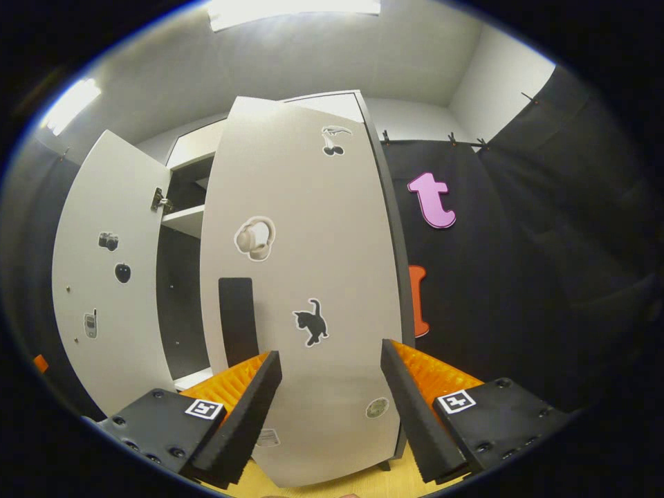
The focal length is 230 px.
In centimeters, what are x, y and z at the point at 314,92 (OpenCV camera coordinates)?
(-14.8, -168.8, 160.0)

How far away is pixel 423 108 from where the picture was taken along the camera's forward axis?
1.568 meters

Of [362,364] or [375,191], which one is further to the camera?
[375,191]

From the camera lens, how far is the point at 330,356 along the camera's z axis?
0.254 metres

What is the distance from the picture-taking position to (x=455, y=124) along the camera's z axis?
1.489 metres

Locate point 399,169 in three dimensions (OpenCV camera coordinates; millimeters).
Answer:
(303, -405, 900)

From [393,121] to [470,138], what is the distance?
27.64 inches

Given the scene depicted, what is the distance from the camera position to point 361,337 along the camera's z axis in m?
0.274

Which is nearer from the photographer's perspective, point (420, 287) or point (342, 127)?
point (342, 127)

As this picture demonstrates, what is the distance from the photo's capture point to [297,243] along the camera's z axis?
0.896 ft

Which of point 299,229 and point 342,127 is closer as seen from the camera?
point 299,229

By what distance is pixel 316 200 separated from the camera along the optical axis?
299 millimetres

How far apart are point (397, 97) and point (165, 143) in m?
2.268

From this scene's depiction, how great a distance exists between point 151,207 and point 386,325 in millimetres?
553

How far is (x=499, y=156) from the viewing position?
813mm

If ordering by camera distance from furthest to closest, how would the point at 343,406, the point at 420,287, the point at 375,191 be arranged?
the point at 420,287, the point at 375,191, the point at 343,406

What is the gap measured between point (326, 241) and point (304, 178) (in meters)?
0.108

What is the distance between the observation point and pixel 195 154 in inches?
17.00

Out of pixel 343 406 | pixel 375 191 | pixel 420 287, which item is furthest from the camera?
pixel 420 287

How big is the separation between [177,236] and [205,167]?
222 mm

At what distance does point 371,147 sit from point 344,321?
1.125 feet

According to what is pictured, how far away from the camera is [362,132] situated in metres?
0.380

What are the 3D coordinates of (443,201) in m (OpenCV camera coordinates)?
(0.475, -0.230, 0.839)
